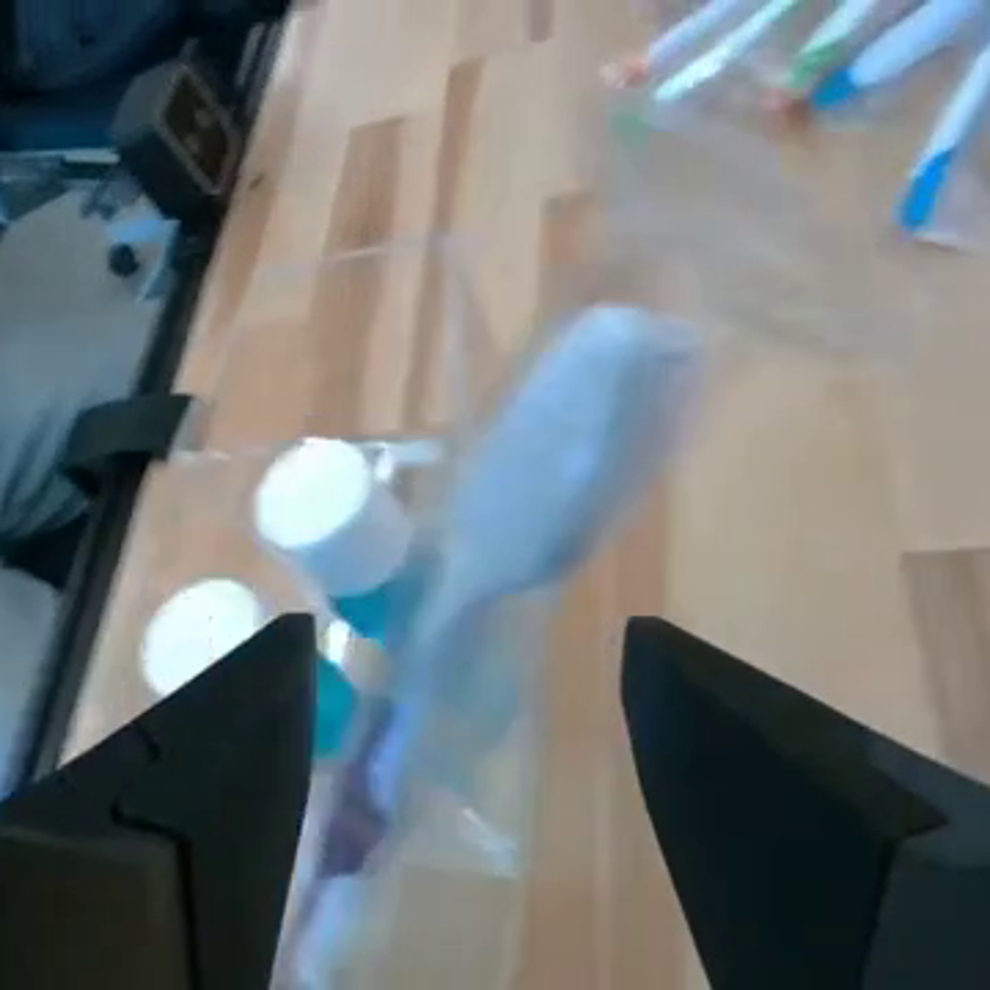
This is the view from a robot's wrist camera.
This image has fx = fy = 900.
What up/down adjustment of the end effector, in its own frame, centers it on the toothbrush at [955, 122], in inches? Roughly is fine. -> 3 in up
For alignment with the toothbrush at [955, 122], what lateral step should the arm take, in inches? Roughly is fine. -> 6 in right
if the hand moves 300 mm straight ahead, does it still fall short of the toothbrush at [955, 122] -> no
